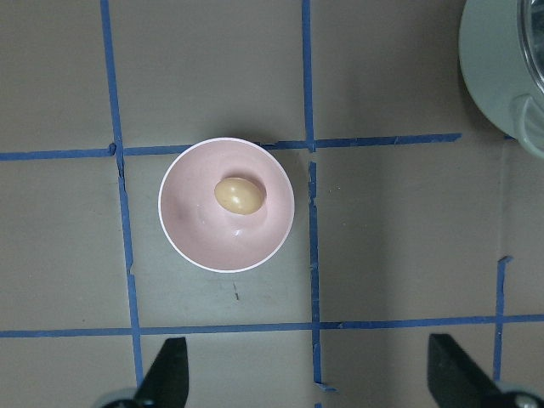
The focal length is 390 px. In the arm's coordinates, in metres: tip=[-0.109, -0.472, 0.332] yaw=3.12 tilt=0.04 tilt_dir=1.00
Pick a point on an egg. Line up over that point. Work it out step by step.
Egg: pixel (239, 195)
Spot straight below the gripper: (290, 223)
Gap right in the image ≈ -0.059 m
Gap up in the image ≈ 0.028 m
Image right, in the arm's axes = (cos(yaw), sin(yaw)) = (cos(3.12), sin(3.12)) = (-1.000, 0.022)
Image up, in the arm's axes = (-sin(yaw), cos(yaw)) = (-0.022, -1.000)
Move = gap right × image right + gap up × image up = -0.059 × (-1.000, 0.022) + 0.028 × (-0.022, -1.000) = (0.058, -0.029) m
Goal = tip + move = (-0.109, -0.472) + (0.058, -0.029) = (-0.051, -0.501) m
Distance to move = √(0.058² + (-0.029)²) = 0.065 m
Already lined up (within 0.02 m)? 0.065 ≥ 0.02, so no
